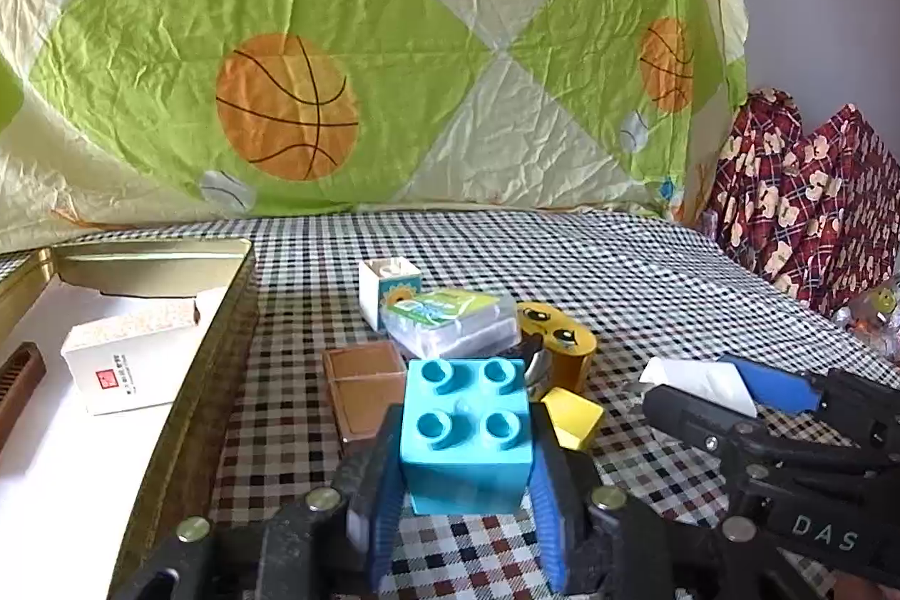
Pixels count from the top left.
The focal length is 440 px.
Question: How far should the jaws open to grab the blue toy brick located at (464, 437)? Tell me briefly.
Answer: Maybe 31 millimetres.

Question: Taking depth into account, what's the distance between the yellow block located at (575, 418) and the blue toy brick located at (464, 437)? Tell me briefly.
Answer: Approximately 110 millimetres.

